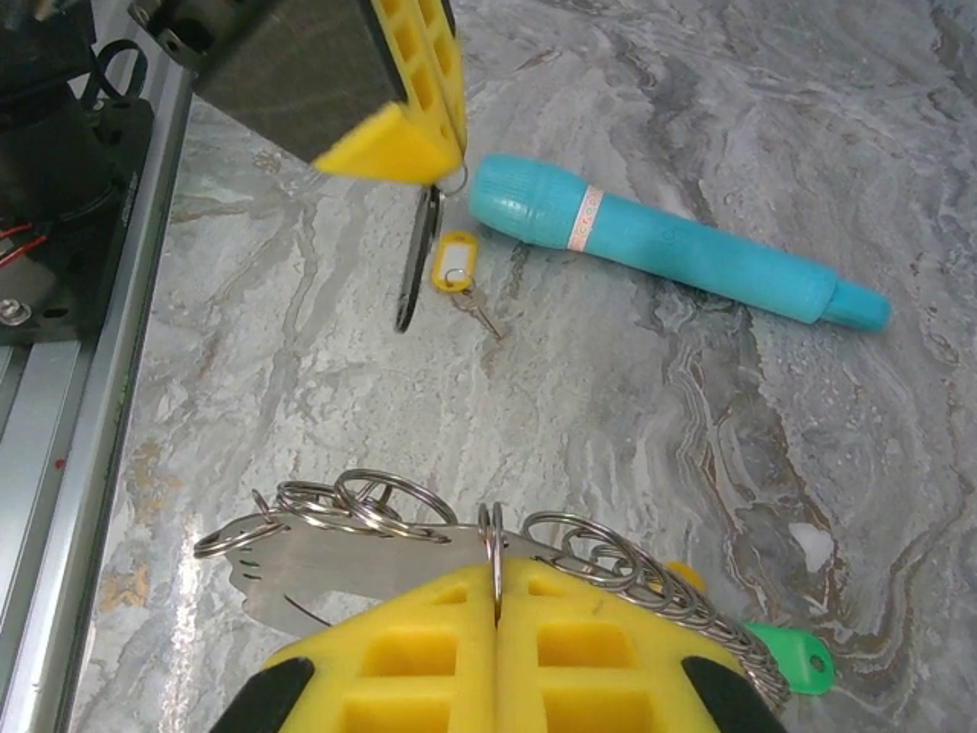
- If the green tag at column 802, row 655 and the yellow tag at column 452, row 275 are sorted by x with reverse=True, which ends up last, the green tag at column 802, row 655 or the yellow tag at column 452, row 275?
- the yellow tag
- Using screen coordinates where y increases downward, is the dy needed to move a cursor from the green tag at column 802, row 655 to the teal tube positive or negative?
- negative
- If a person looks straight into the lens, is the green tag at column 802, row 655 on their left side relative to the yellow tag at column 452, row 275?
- yes
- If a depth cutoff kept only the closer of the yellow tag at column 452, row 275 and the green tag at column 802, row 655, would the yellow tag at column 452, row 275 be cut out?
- yes
